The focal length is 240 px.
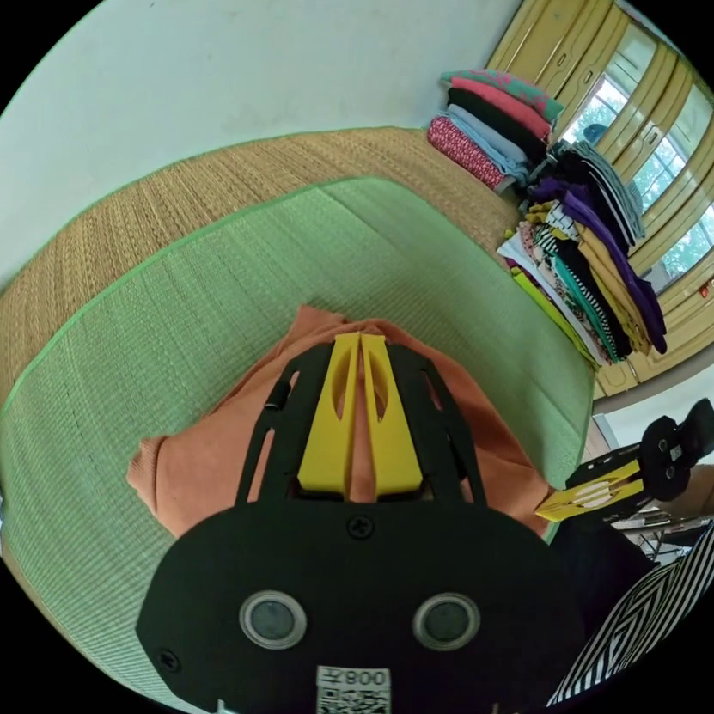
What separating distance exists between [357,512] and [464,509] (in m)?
0.027

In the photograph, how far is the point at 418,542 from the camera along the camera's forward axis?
1.76 inches

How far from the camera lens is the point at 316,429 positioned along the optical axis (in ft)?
0.253

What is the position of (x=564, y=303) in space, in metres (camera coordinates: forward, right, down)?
(0.287, 0.326, -0.080)

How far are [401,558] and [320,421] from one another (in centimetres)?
4.9

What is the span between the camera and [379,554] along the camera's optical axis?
0.043 m

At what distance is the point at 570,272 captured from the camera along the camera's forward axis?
26.7 centimetres

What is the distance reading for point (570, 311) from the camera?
11.28 inches

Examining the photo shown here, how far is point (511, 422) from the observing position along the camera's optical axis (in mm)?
238

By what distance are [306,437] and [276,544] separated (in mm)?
35

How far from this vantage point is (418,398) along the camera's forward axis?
8.7 centimetres

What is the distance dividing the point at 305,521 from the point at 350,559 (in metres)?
0.014

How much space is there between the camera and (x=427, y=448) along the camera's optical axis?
0.071 metres

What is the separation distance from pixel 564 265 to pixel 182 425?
50.3cm

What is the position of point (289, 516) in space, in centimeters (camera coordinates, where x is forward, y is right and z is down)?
(5.0, -1.6, 3.9)

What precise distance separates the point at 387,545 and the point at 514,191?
0.845m

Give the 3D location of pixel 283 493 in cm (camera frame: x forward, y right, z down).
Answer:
(6.0, -2.1, 3.8)

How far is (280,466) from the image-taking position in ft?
0.218
